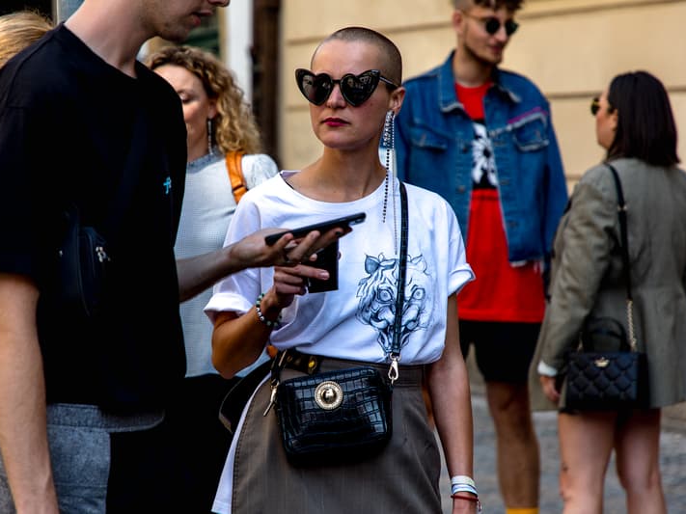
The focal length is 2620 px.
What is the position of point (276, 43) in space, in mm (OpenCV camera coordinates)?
(-605, -1939, 23827)

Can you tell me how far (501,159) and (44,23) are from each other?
196 inches

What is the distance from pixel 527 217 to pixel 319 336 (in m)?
5.71

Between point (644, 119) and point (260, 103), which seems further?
point (260, 103)

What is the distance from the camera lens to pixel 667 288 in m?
10.4

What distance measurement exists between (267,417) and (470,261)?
5.80 metres

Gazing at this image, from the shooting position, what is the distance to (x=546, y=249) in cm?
1201

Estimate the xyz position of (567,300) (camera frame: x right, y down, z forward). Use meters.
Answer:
(0.88, 0.17, 10.30)

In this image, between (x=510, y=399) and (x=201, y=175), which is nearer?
(x=201, y=175)

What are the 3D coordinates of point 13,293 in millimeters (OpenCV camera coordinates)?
(-587, 65, 4675)

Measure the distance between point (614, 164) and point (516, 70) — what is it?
880cm

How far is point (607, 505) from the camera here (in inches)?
524

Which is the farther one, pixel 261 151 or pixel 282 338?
pixel 261 151

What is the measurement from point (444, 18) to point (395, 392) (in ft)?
47.2

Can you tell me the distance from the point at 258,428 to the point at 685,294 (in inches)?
192

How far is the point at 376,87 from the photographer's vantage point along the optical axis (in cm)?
651

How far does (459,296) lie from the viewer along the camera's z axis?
1197 cm

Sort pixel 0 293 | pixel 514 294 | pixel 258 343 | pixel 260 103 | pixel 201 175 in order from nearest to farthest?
1. pixel 0 293
2. pixel 258 343
3. pixel 201 175
4. pixel 514 294
5. pixel 260 103

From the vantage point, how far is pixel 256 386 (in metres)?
6.59

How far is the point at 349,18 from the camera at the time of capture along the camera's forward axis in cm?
2230

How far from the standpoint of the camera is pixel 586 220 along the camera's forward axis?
1032cm

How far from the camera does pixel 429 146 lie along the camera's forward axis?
463 inches

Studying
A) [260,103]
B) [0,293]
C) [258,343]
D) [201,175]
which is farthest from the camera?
[260,103]
